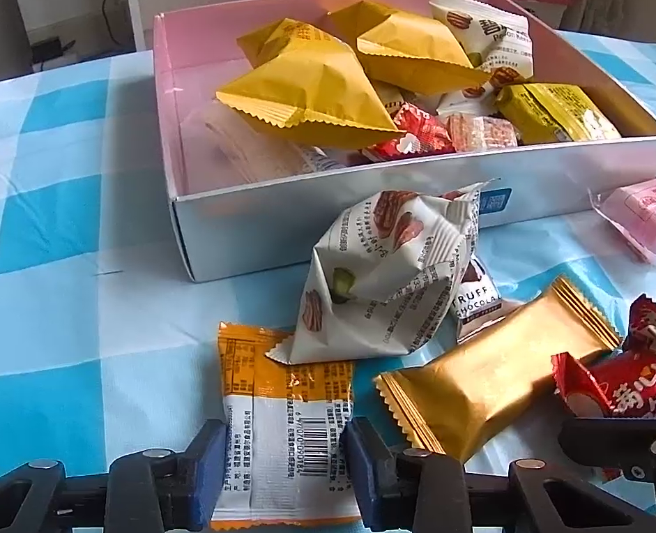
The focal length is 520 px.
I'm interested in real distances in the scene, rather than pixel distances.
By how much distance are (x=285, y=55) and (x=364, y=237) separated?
0.083 metres

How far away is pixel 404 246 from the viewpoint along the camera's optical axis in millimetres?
157

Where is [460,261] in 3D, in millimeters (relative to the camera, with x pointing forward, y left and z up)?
(162, -42, 2)

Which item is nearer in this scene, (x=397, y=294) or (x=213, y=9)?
(x=397, y=294)

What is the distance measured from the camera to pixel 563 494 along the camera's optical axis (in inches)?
3.21

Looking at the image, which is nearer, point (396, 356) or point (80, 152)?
point (396, 356)

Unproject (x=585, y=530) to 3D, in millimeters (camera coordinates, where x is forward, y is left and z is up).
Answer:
(65, -40, -39)

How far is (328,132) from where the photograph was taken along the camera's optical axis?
201mm

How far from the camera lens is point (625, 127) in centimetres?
25.8

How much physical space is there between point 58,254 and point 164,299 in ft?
0.199

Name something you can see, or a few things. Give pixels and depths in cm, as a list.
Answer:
- orange-and-white packet (284, 437): 14.7 cm
- white nut packet (388, 277): 16.0 cm
- gold bar (492, 374): 17.3 cm
- pink-lined box (267, 220): 19.4 cm

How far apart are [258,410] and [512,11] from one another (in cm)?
33.4

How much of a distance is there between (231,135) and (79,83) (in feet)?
0.465

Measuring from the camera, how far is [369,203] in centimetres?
17.7

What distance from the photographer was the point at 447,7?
0.269 metres

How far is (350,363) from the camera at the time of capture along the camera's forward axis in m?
0.175

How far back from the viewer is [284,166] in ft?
0.743

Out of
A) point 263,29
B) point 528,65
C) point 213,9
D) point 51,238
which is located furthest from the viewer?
point 213,9
